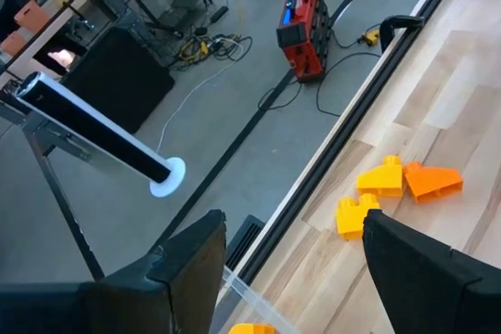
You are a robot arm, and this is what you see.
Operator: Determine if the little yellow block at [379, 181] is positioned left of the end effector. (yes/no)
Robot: no
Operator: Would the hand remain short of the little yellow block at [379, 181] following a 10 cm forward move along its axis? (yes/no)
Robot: yes
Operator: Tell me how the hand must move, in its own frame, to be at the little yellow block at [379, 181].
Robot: right 15.4 cm, down 11.2 cm, forward 31.5 cm
